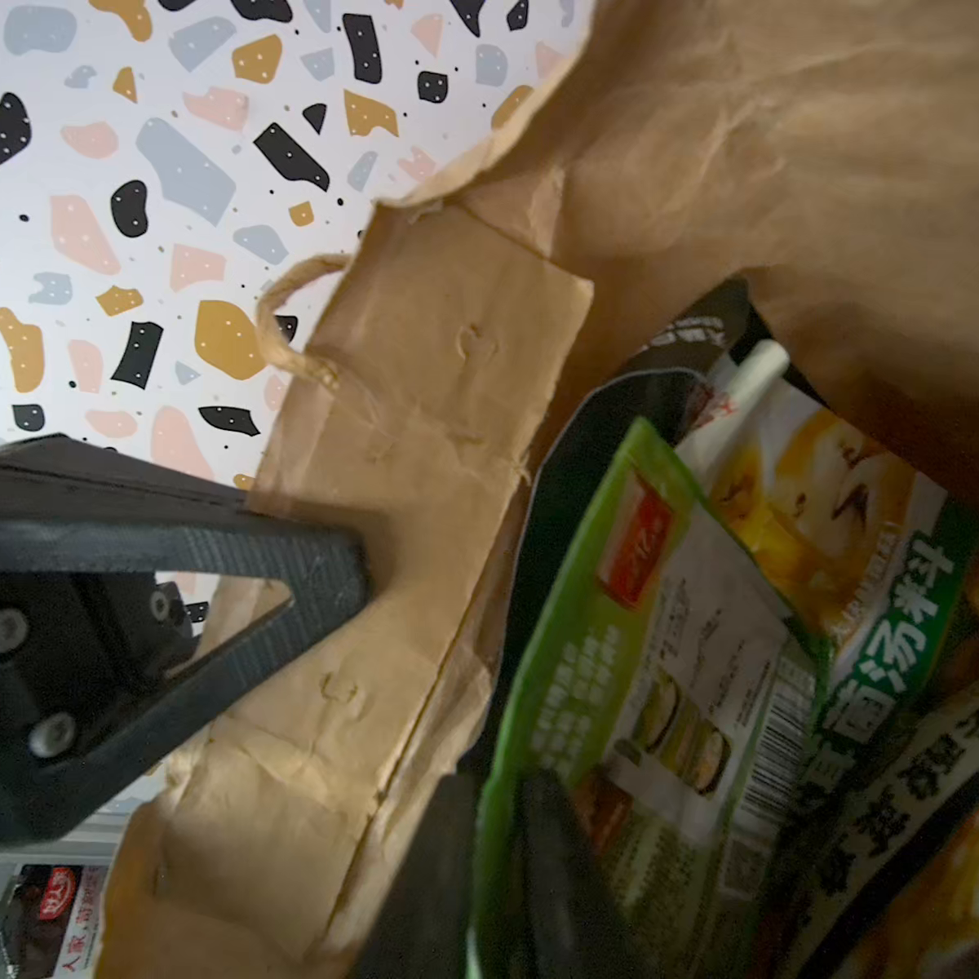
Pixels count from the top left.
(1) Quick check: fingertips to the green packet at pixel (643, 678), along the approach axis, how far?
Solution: 0.8in.
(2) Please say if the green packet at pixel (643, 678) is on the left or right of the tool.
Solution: Right.
